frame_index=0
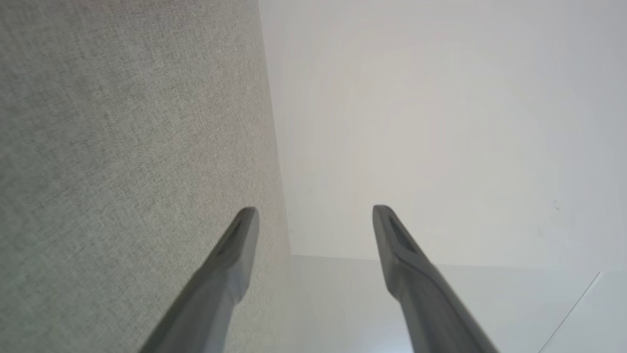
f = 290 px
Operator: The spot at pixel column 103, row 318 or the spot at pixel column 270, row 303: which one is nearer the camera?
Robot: The spot at pixel column 103, row 318
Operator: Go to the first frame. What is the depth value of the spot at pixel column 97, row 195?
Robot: 0.135 metres
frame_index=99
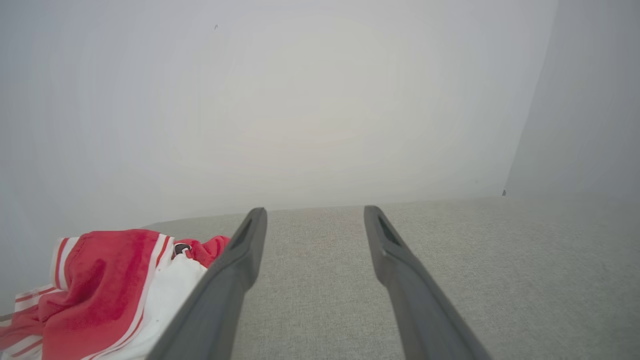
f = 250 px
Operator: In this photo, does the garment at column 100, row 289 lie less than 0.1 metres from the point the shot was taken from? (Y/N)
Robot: N
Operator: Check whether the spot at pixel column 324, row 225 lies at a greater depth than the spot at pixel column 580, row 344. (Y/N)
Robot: Y
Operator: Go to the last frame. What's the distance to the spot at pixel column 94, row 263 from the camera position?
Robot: 0.204 metres
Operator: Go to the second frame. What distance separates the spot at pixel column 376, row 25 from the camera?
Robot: 0.520 metres
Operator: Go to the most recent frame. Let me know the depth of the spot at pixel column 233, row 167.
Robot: 0.581 metres
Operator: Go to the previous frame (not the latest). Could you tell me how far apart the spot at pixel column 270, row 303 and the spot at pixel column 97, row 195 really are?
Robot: 0.329 metres
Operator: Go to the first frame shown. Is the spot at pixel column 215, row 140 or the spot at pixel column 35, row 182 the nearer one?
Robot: The spot at pixel column 35, row 182
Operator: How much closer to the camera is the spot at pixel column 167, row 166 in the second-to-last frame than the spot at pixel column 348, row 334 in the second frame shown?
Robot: 0.032 metres
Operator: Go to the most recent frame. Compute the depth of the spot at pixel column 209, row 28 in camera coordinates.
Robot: 0.461 metres
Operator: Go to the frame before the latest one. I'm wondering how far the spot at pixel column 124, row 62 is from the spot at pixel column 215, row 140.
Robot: 0.107 metres
